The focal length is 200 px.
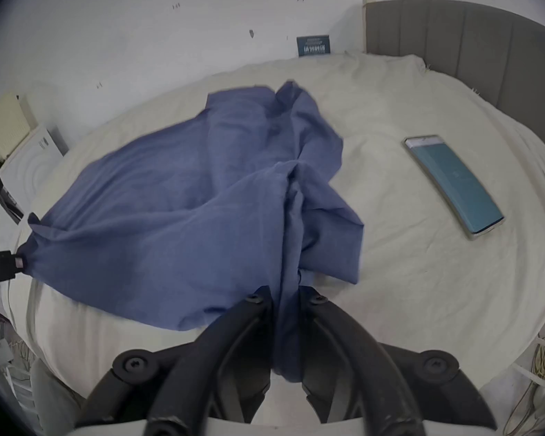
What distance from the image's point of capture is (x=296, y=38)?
0.71 metres

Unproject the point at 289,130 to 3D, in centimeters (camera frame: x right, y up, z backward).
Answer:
(2.1, 11.1, -23.2)

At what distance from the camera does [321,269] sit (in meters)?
0.14

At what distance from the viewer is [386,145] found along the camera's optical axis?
0.709ft

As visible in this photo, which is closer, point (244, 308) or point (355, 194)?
point (244, 308)

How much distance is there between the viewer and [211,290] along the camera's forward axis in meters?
0.14

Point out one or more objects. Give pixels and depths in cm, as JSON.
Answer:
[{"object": "shirt", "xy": [175, 194], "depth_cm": 21.3}]

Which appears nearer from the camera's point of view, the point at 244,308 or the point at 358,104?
the point at 244,308

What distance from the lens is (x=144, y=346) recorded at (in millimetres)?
135

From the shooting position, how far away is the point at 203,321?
135mm

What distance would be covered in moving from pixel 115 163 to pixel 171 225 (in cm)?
26.0

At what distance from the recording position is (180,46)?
0.68m

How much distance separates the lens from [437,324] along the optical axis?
0.336ft

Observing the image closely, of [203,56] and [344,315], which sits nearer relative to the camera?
[344,315]

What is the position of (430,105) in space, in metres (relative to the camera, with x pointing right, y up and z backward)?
(0.305, 0.215, -0.253)

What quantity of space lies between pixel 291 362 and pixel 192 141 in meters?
0.31

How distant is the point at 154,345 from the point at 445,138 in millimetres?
444
